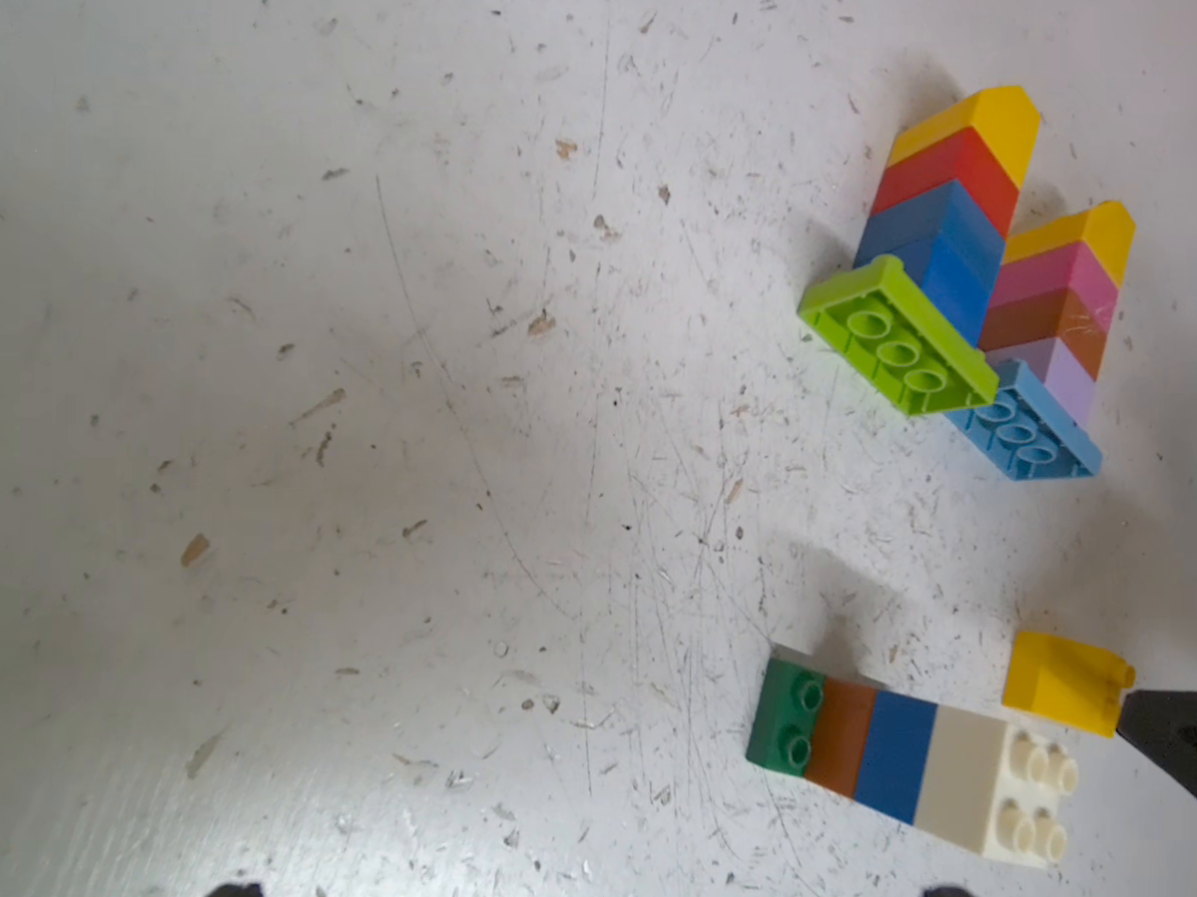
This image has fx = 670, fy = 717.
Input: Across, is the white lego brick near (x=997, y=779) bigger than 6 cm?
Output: No
